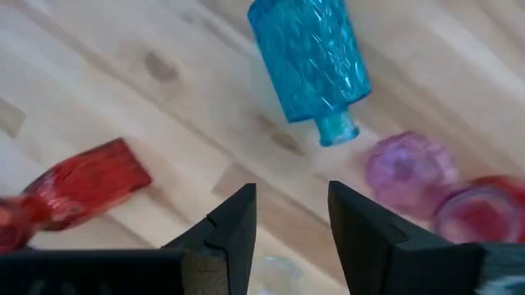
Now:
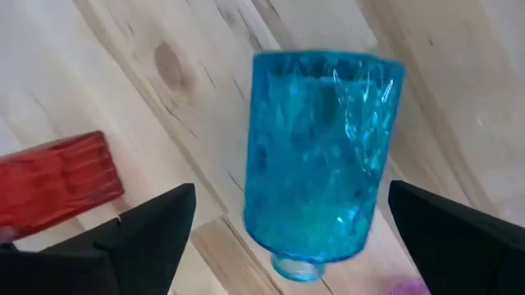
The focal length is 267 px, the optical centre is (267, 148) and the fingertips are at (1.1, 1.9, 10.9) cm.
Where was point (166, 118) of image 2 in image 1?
[168, 106]
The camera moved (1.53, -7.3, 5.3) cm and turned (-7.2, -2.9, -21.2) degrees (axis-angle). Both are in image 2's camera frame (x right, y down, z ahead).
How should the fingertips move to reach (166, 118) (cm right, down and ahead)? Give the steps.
Match in image 1: (168, 106)
Lens distortion: small
With the camera's turn undone = (168, 106) rotated by (7.2, 2.9, 21.2) degrees = (208, 41)
Parallax in y = 41 - 118 = -77 px
Pixels from centre = 41 - 148 = -107 px
Depth = (focal length * move down - pixels from centre * move ahead) / parallax = (267 * (-7.3) - (-107) * 5.3) / (-77) = (-1949.1 - (-567.1)) / (-77) = -1382 / (-77) = 17.9 cm
Right of the camera = (x - centre x) * depth / focal length = (166 - 267) * 17.9 / 267 = -6.8 cm
Down from the camera = (y - centre y) * depth / focal length = (118 - 148) * 17.9 / 267 = -2.0 cm
Offset = (right, down, depth) - fingertips = (-6.8, -2.0, 17.9) - (1.1, 1.9, 10.9) = (-7.9, -3.9, 7.0) cm
Between the fingers? no
